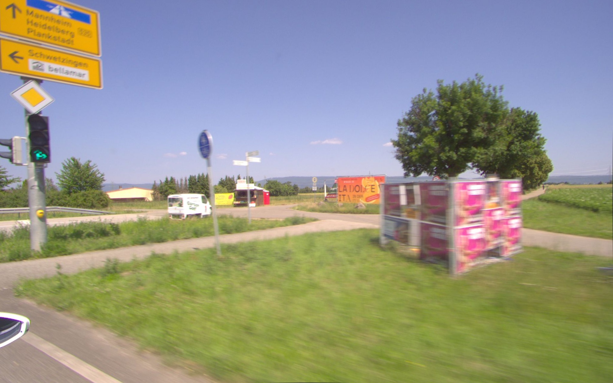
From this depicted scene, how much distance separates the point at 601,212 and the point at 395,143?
54.5ft

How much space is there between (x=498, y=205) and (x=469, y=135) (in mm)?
22903

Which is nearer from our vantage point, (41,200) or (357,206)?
(357,206)

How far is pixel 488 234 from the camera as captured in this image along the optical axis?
6683mm

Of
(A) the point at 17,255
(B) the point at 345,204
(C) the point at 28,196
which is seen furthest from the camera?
(C) the point at 28,196

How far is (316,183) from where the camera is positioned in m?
35.0

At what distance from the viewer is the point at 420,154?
1150 inches

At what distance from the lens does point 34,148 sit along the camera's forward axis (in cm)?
755

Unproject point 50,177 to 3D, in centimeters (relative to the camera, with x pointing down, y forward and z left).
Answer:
(-274, 4519, 3691)

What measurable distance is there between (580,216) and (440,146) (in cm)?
1226

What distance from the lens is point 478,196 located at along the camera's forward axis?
6.37 metres

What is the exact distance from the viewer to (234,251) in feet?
25.7

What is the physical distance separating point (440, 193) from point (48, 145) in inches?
366

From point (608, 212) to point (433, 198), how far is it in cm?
1718

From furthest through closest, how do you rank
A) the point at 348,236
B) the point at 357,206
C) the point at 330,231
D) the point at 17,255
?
the point at 357,206 > the point at 330,231 > the point at 348,236 > the point at 17,255

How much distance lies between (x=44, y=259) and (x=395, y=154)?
2879 cm

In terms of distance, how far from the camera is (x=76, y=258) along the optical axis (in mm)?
7601

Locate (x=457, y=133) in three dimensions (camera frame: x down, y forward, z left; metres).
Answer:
(-5.24, 26.70, -12.81)

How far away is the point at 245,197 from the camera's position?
4125 centimetres

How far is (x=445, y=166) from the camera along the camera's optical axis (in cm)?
3043

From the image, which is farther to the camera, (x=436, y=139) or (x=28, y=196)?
(x=28, y=196)

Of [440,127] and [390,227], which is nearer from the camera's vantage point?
[390,227]

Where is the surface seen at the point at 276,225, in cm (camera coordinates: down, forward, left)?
(123, 1433, 140)
